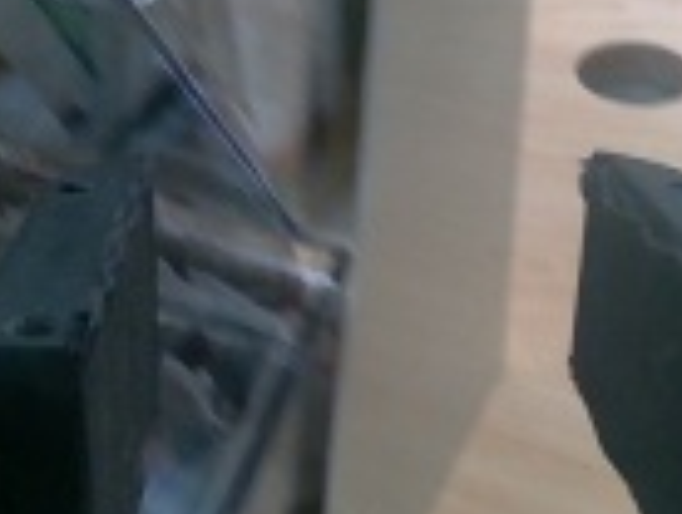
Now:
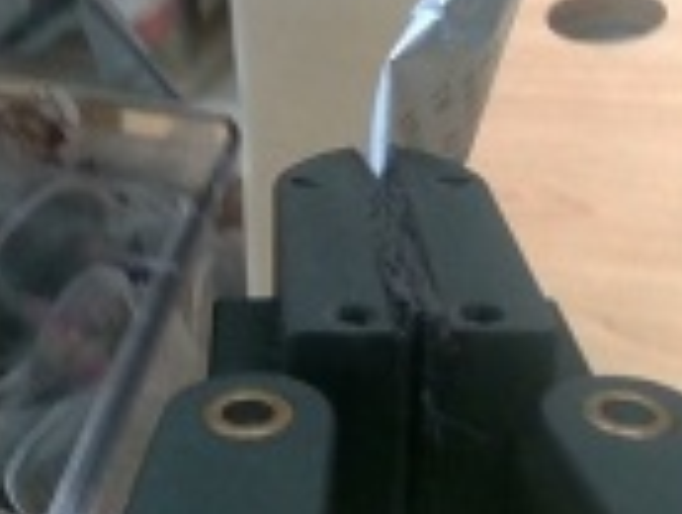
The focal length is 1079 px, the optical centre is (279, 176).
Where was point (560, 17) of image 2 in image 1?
[590, 71]
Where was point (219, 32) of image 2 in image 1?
[340, 156]
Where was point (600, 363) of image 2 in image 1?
hidden
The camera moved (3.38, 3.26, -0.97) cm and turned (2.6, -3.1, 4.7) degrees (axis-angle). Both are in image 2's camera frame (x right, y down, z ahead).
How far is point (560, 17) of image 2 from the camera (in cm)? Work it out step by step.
Same point in image 1: (590, 71)
Lens distortion: small
Without the rotation = (590, 71) rotated by (-2.6, 3.1, -4.7) degrees = (645, 91)
Disparity in x = 645 − 560 = 85 px
Pixels from centre = 645 − 279 = 366 px
Depth = (focal length × move right − pixels from centre × move ahead) / disparity = (1079 × 3.38 − 366 × (-0.97)) / 85 = (3647.02 − (-355.02)) / 85 = 4002.04 / 85 = 47.1 cm
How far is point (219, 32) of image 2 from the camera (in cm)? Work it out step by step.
Same point in image 1: (340, 156)
Lens distortion: small
Without the rotation = (340, 156) rotated by (-2.6, 3.1, -4.7) degrees = (399, 198)
Disparity in x = 399 − 219 = 180 px
Pixels from centre = 399 − 279 = 120 px
Depth = (focal length × move right − pixels from centre × move ahead) / disparity = (1079 × 3.38 − 120 × (-0.97)) / 180 = (3647.02 − (-116.4)) / 180 = 3763.42 / 180 = 20.9 cm
